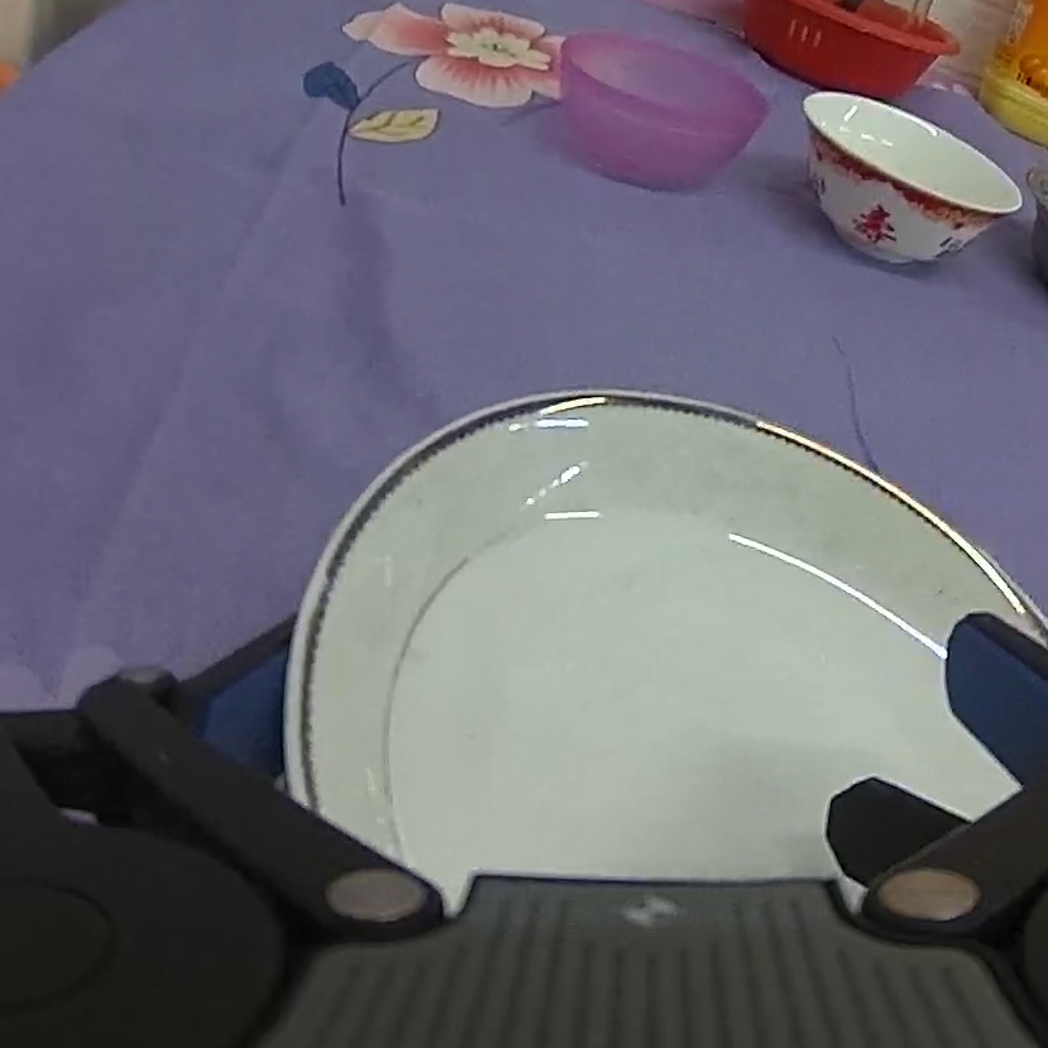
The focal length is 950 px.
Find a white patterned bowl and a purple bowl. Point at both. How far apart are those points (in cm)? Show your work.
White patterned bowl: at (905, 192), depth ≈ 37.9 cm
Purple bowl: at (660, 119), depth ≈ 38.0 cm
Difference in the image plane ≈ 10.6 cm
Depth difference = 38.0 − 37.9 = 0.1 cm
Straight-line distance = √(difference in the image plane² + depth difference²) = √(10.6² + 0.1²) = 10.6 cm
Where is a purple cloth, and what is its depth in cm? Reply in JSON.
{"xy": [62, 426], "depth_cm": 20.5}
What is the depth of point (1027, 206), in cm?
58.1
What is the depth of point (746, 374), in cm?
31.8
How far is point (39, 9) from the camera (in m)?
0.491
